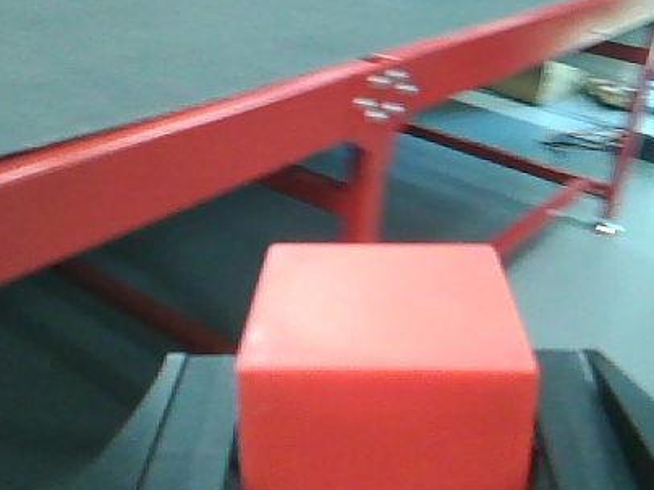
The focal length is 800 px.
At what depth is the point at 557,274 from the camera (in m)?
2.61

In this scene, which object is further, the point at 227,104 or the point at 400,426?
the point at 227,104

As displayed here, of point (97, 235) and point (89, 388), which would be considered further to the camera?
point (89, 388)

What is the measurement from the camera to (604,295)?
98.19 inches

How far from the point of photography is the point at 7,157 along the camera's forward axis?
2.312 feet

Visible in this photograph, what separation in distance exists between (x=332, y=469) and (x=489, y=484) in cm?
1.9

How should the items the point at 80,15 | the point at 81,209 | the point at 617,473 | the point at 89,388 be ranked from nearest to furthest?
1. the point at 617,473
2. the point at 81,209
3. the point at 80,15
4. the point at 89,388

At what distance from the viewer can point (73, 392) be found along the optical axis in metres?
1.97

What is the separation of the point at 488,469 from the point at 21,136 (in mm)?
713

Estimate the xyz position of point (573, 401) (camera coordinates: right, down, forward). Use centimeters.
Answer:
(3.0, 1.9, 9.8)

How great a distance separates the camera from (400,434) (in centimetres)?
9.4

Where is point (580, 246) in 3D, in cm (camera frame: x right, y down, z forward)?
(89.1, 0.6, 277.8)

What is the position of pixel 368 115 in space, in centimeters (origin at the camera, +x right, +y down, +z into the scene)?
(5.2, -16.3, 99.4)

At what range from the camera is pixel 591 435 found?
0.09 m

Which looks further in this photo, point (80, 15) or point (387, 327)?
point (80, 15)

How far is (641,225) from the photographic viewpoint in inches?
115.22

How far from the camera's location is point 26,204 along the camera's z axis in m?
0.71

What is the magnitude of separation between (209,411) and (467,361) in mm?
32

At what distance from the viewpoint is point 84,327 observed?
2.20 meters

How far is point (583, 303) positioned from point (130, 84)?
6.192 ft

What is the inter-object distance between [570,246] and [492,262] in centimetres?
279.1

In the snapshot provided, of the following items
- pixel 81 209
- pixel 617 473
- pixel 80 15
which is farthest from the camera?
pixel 80 15

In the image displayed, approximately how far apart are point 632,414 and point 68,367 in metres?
2.09
